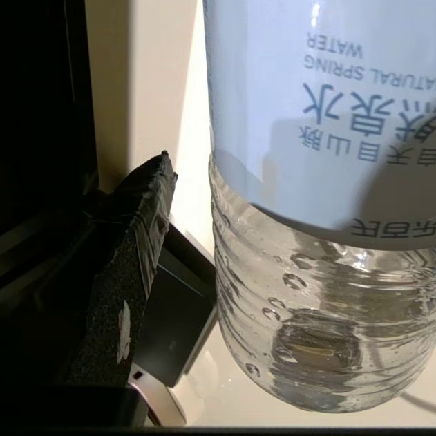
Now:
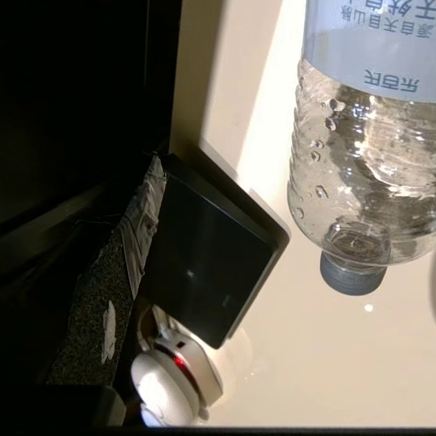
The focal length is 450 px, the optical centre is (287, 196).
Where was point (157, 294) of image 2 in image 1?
hidden
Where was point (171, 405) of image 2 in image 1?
out of view
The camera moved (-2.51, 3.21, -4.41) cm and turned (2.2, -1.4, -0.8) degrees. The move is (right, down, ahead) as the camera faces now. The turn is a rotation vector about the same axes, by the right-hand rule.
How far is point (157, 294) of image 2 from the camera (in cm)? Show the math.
Match in image 1: hidden, so can't triangulate
Estimated depth ~ 39.5 cm
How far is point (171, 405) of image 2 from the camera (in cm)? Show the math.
Match in image 1: out of view, so can't triangulate
Estimated depth ~ 47.7 cm
